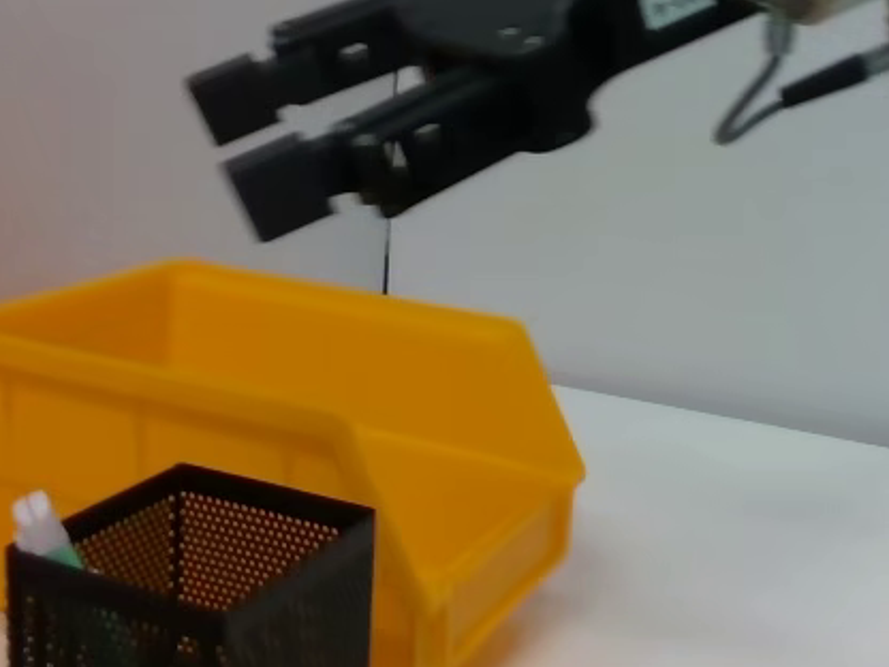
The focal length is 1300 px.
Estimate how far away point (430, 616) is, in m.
0.432
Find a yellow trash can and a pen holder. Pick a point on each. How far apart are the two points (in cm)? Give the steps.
Yellow trash can: pixel (404, 409), depth ~ 56.9 cm
Pen holder: pixel (206, 548), depth ~ 40.4 cm
Difference across the image ~ 4.1 cm
Depth difference = 56.9 - 40.4 = 16.5 cm
Distance = sqrt(difference across the image**2 + depth difference**2) = sqrt(4.1**2 + 16.5**2) = 17.0 cm
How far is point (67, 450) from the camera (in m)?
0.481
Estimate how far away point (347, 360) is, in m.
0.576
